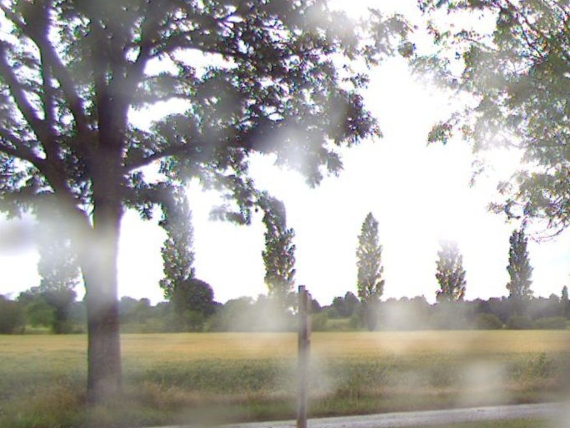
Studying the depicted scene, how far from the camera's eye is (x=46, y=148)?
14846 millimetres

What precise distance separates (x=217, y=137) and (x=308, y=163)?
1670mm

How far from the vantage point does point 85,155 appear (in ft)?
48.3

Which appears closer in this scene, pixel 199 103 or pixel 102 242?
pixel 102 242

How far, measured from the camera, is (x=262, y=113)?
1484 centimetres

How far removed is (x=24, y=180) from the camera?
15.2 meters

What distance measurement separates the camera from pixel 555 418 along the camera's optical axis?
11.4 m

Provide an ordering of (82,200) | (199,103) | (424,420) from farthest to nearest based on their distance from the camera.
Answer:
(199,103) > (82,200) > (424,420)

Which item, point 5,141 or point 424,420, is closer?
point 424,420

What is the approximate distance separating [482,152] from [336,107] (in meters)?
5.34

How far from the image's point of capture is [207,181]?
63.5ft

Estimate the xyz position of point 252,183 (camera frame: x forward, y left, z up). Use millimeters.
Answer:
(18834, 630, 610)

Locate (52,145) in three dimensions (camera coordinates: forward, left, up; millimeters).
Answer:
(15909, 3893, 1096)

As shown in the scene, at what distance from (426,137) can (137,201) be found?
7.29 metres

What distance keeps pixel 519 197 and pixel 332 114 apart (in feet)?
33.7

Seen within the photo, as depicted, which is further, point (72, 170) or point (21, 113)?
point (72, 170)

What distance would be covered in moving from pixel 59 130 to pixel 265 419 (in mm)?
5985

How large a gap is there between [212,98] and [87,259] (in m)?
3.32

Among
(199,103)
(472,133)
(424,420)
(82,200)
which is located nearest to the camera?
(424,420)

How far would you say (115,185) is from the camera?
15505 millimetres

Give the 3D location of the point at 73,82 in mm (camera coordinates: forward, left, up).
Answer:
(15542, 3449, 2108)

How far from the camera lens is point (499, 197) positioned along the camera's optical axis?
23395mm

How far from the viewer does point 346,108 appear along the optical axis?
15.9m
